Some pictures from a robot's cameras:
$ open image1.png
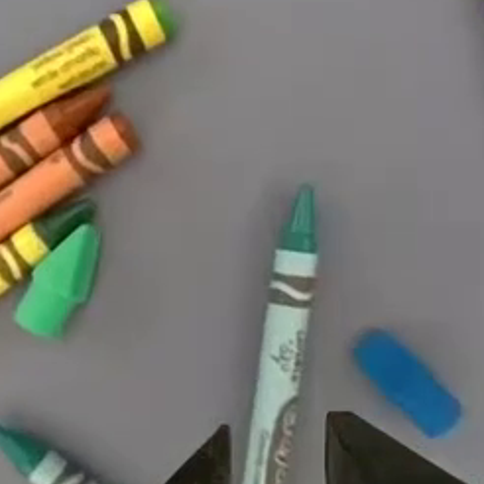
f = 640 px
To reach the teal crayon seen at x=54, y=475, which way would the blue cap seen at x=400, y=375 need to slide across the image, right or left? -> Left.
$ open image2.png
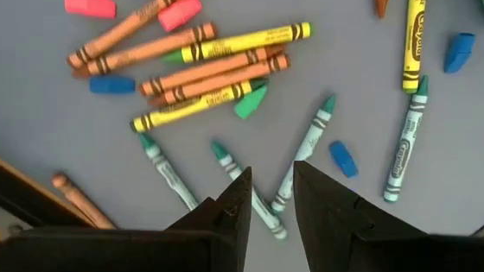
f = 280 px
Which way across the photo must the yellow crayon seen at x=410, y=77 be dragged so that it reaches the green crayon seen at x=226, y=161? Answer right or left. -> Left.
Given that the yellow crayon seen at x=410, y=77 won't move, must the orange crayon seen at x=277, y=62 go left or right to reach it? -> Right.
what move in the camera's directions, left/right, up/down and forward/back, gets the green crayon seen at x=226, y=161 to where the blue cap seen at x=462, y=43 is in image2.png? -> 146 millimeters to the right, then 74 millimeters up, then 19 millimeters back.
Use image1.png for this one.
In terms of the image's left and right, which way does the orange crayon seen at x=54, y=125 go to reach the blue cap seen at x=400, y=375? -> Right.
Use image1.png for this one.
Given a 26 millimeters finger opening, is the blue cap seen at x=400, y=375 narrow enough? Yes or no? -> Yes.
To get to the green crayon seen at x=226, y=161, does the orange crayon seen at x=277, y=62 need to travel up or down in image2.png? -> Down.
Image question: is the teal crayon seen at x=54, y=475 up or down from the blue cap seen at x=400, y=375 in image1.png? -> Down.
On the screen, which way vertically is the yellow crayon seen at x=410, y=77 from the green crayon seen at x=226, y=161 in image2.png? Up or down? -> Up.
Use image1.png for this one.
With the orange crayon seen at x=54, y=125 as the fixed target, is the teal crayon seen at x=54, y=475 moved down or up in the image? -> Up.
